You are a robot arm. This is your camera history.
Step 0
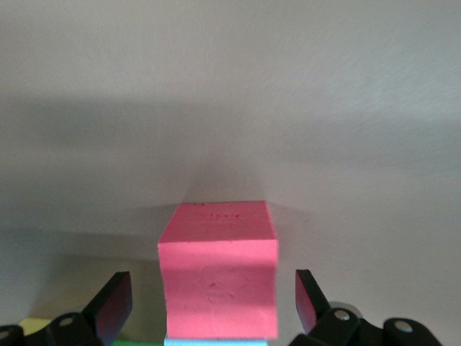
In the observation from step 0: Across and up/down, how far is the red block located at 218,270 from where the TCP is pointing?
Right: 0.4 cm, up: 1.5 cm.
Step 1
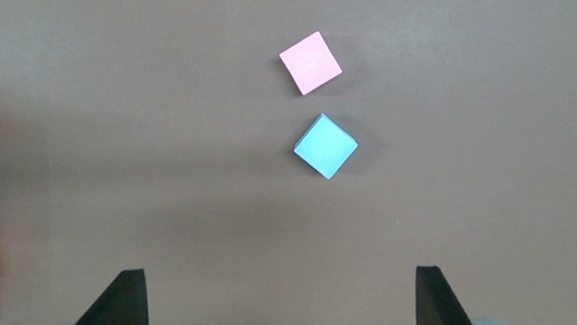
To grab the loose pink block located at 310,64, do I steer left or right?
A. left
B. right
B. right
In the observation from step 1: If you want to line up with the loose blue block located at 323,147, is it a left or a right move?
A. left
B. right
B. right
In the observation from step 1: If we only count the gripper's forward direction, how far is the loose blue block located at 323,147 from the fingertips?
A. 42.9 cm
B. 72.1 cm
A. 42.9 cm
